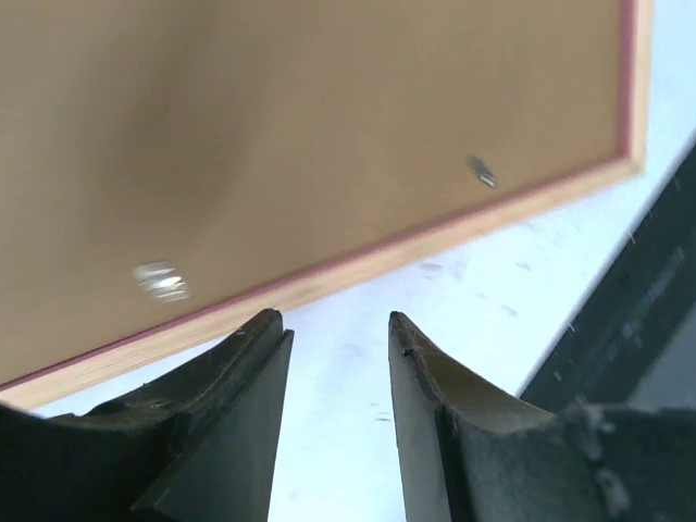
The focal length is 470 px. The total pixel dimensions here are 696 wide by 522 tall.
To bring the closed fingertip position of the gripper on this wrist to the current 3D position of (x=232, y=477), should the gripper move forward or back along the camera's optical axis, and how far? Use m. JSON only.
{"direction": "back", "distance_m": 0.064}

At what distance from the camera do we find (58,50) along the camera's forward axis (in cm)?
19.2

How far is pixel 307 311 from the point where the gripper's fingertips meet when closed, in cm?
13.5

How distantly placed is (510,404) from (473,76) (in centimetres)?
23.2

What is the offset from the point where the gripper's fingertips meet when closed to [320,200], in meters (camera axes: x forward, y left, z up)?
(0.110, 0.011, 0.052)

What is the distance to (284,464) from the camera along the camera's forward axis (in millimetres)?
314

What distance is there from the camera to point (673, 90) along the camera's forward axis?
0.340 m

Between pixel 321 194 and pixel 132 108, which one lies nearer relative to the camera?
pixel 132 108

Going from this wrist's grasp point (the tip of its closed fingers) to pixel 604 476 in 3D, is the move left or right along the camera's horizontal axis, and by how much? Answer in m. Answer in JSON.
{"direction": "right", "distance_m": 0.021}

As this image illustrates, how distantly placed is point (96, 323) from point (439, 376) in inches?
7.92

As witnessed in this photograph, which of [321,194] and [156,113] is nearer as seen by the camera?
[156,113]

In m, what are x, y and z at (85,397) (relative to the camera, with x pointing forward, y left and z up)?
(0.244, 0.137, -0.071)

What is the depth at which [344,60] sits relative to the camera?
0.238 m

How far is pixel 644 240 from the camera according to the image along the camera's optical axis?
38.2 cm

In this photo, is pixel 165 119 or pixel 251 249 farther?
pixel 251 249

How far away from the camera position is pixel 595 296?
38.0 centimetres

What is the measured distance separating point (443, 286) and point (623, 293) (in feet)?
0.611

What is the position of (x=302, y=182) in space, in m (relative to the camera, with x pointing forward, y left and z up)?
(0.252, 0.024, 0.042)

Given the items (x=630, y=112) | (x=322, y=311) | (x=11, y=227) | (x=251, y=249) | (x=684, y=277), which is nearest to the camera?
(x=11, y=227)

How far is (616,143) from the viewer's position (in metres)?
0.325

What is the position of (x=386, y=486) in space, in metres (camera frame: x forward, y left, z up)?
(0.359, -0.030, -0.174)

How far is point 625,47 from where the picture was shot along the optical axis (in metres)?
0.300

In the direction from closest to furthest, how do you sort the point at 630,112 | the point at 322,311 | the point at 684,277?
the point at 322,311 → the point at 630,112 → the point at 684,277

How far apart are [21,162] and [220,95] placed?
9.0cm

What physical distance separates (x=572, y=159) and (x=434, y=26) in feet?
0.446

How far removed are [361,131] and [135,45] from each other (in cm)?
11.3

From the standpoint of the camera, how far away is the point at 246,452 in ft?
0.315
